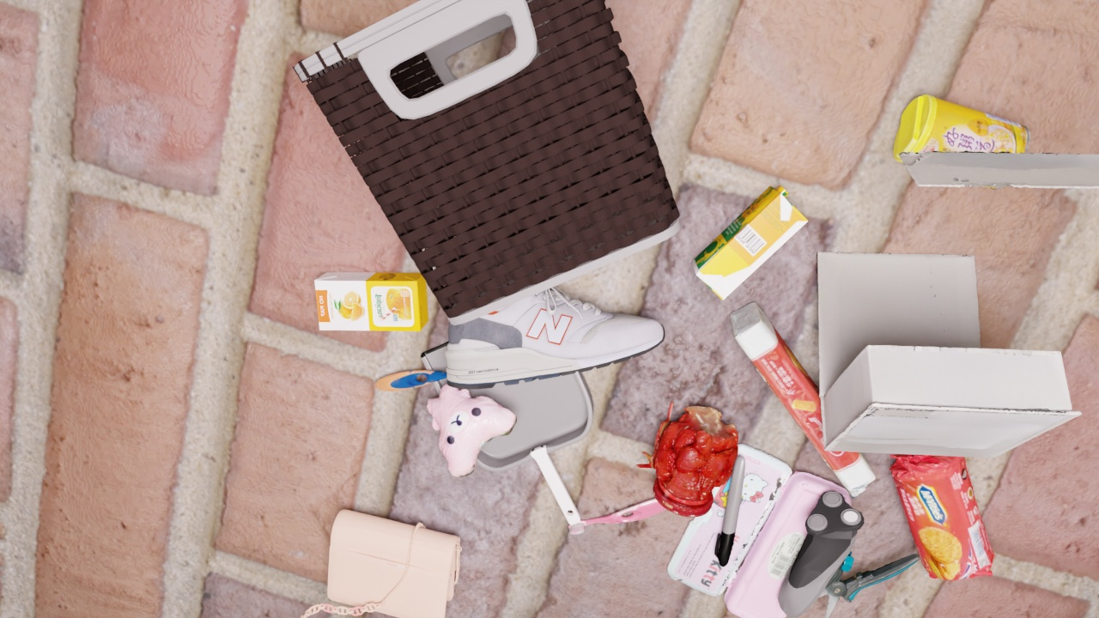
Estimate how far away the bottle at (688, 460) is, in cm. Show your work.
Edge pixels: (719, 410), (664, 507)
Real size ~ 12.5 cm
Size in the image = sqrt((719 - 664)**2 + (507 - 410)**2) = 112 px
Focal length ~ 790 px
Depth = focal length * real size / size in the image = 790 * 12.5 / 112 = 88.2 cm
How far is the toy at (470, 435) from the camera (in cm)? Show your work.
Edge pixels: (511, 411), (451, 474)
Real size ~ 9.9 cm
Size in the image = sqrt((511 - 451)**2 + (474 - 411)**2) = 87 px
Depth = focal length * real size / size in the image = 790 * 9.9 / 87 = 89.9 cm
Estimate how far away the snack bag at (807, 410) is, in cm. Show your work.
Edge pixels: (737, 309), (865, 488)
Real size ~ 23.9 cm
Size in the image = sqrt((865 - 737)**2 + (488 - 309)**2) = 220 px
Depth = focal length * real size / size in the image = 790 * 23.9 / 220 = 85.8 cm
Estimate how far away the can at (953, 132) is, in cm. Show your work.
Edge pixels: (893, 143), (1029, 133)
Real size ~ 13.3 cm
Size in the image = sqrt((1029 - 893)**2 + (143 - 133)**2) = 136 px
Depth = focal length * real size / size in the image = 790 * 13.3 / 136 = 77.3 cm
